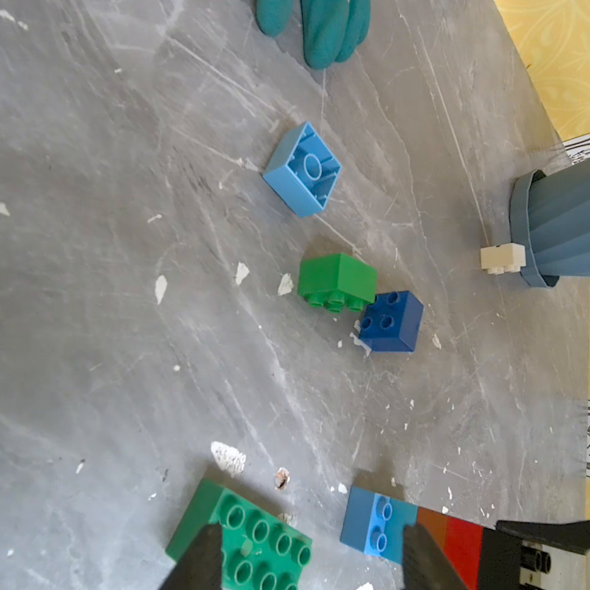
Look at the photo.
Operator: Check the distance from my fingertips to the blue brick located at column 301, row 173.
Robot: 6.6 inches.
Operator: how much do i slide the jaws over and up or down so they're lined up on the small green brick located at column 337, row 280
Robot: Right by 0.6 inches and up by 0.3 inches.
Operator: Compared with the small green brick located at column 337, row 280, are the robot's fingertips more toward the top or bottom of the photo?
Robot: Bottom.
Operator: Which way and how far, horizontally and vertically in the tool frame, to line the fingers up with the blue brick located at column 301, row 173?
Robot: Left by 0.1 inches and up by 2.1 inches.
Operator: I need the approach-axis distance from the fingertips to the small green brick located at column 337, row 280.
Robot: 5.3 inches.
